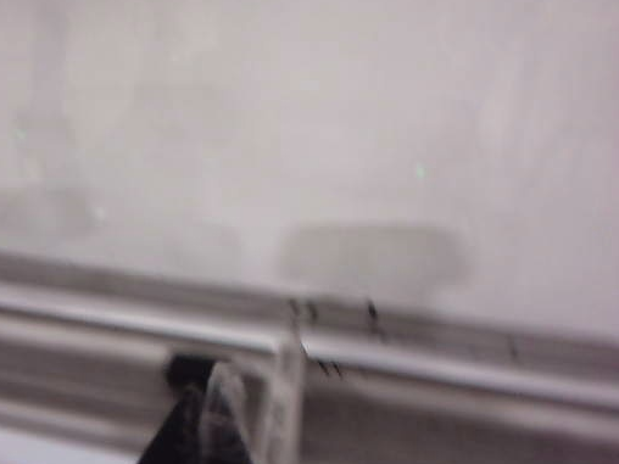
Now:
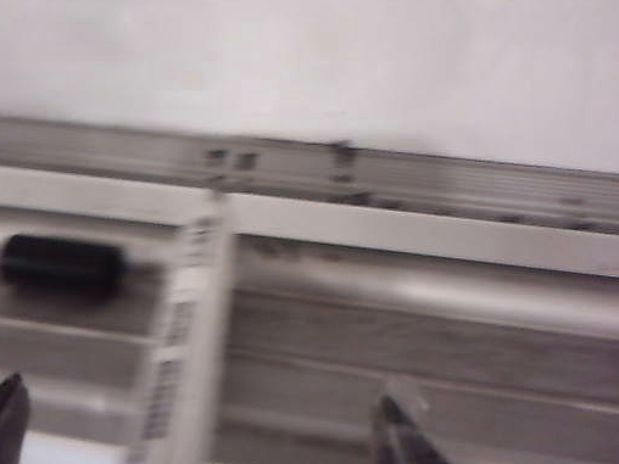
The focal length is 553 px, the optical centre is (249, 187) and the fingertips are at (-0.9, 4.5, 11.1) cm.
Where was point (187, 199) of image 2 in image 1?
[275, 329]
